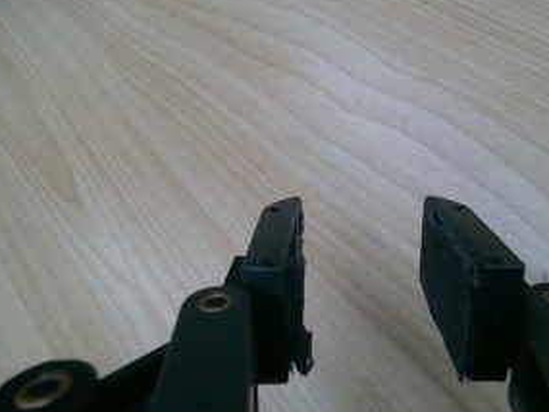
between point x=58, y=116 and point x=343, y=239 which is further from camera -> Point x=58, y=116.
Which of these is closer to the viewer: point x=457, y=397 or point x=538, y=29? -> Point x=457, y=397.
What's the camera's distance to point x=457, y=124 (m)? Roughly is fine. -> Around 0.15 m.
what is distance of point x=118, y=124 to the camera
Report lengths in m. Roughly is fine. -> Around 0.20 m.
